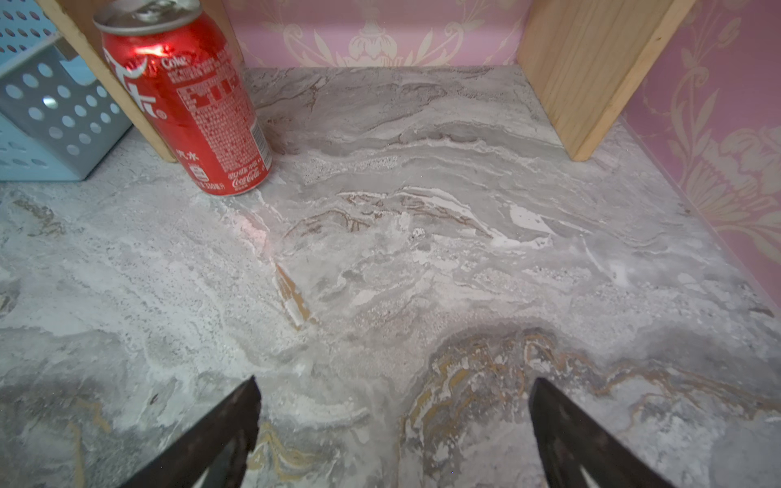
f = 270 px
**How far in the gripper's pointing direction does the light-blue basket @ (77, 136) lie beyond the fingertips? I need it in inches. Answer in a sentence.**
Looking down the gripper's axis, the fingertips are behind the light-blue basket by 7.2 in.

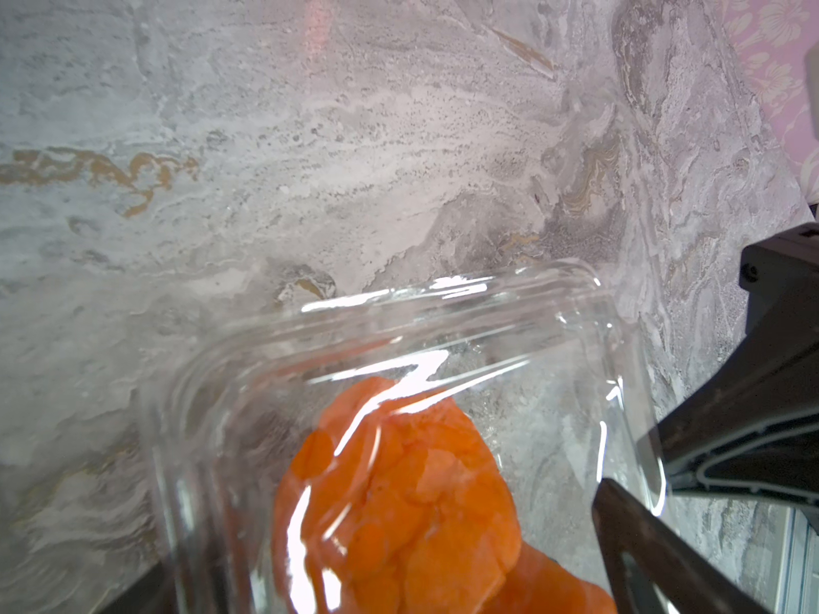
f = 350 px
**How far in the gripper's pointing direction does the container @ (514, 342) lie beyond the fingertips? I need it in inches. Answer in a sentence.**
Looking down the gripper's axis, the fingertips are behind the container by 3.5 in.

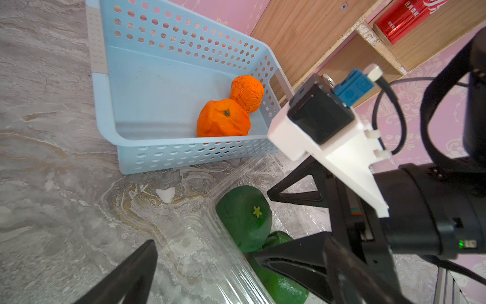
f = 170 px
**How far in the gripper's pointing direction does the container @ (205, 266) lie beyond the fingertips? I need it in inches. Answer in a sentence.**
Looking down the gripper's axis, the fingertips are behind the container @ (205, 266) by 2.2 in.

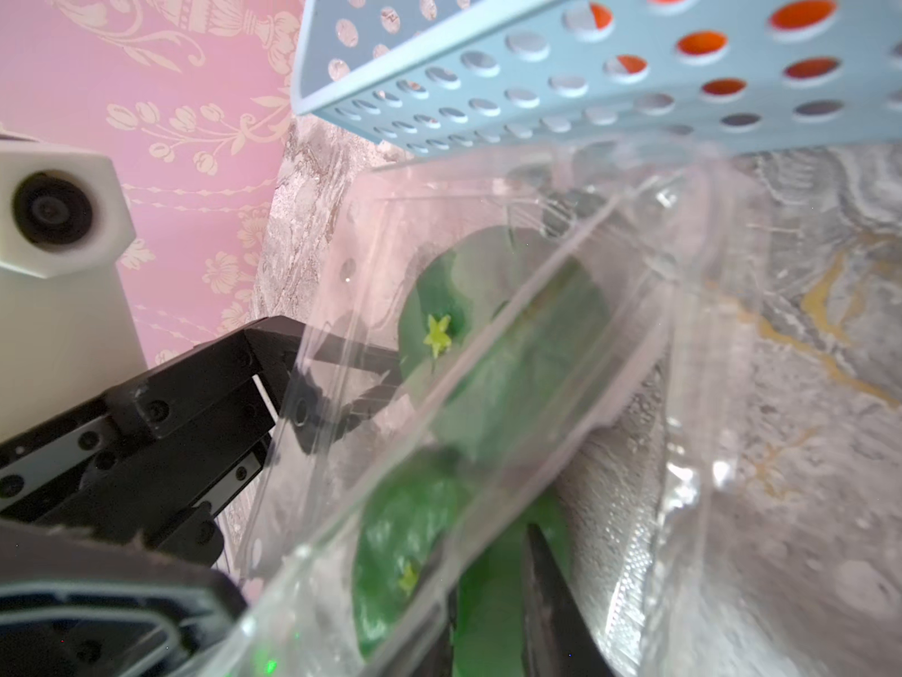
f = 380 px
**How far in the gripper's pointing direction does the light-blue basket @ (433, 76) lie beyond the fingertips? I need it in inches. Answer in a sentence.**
Looking down the gripper's axis, the fingertips are behind the light-blue basket by 3.2 in.

